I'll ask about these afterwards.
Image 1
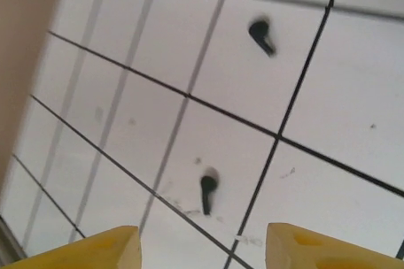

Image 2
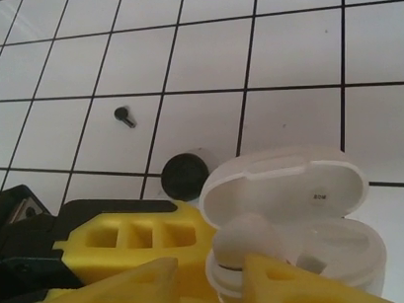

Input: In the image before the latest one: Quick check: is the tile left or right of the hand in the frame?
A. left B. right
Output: B. right
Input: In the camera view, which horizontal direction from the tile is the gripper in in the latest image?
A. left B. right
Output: A. left
